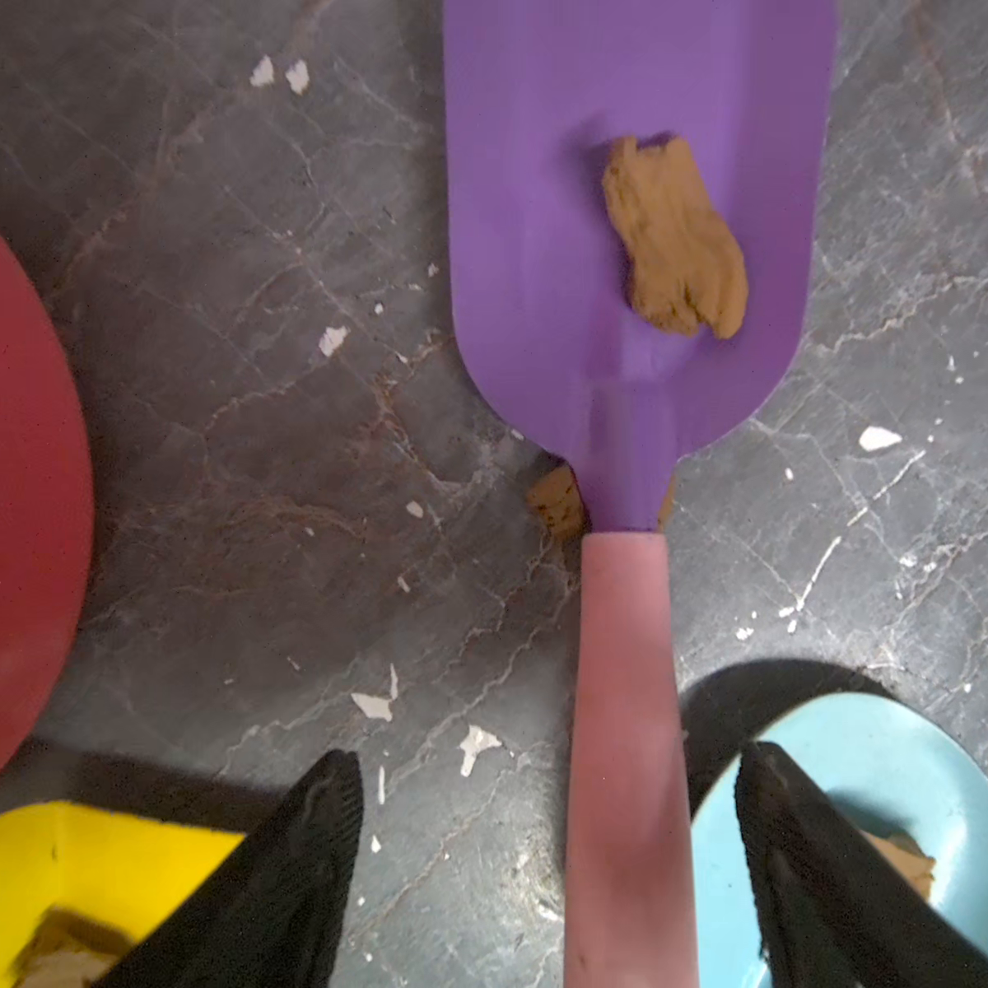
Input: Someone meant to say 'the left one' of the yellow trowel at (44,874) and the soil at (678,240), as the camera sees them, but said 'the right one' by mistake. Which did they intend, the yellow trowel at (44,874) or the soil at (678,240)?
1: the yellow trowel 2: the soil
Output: 1
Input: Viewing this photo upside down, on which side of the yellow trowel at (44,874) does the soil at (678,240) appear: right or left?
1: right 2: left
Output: 2
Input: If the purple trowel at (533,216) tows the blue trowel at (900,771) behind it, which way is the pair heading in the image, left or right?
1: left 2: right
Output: 1
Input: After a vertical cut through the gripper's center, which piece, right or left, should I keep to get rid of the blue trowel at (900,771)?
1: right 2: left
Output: 2
